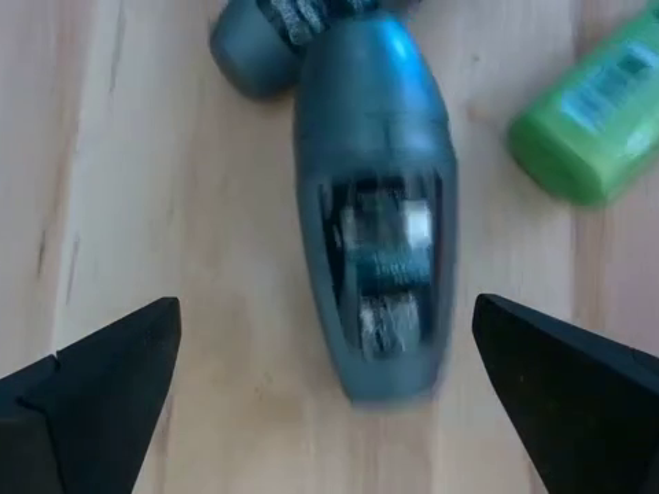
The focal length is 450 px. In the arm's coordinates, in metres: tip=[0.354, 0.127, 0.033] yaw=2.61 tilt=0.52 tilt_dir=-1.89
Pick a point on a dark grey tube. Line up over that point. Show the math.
Dark grey tube: pixel (374, 235)
Where the gripper would land: (341, 322)
Error right in the picture ~ 0.009 m
Error up in the picture ~ 0.023 m
Picture right, in the arm's axes = (cos(yaw), sin(yaw)) = (cos(2.61), sin(2.61)) = (-0.862, 0.507)
Picture up, in the arm's axes = (-sin(yaw), cos(yaw)) = (-0.507, -0.862)
Move = error right * picture right + error up * picture up = 0.009 * (-0.862, 0.507) + 0.023 * (-0.507, -0.862) = (-0.019, -0.015) m
Goal = tip + move = (0.354, 0.127) + (-0.019, -0.015) = (0.335, 0.112) m
Length of the move = sqrt((-0.019)**2 + (-0.015)**2) = 0.024 m
Lined up already (within 0.02 m)? 0.024 >= 0.02, so no
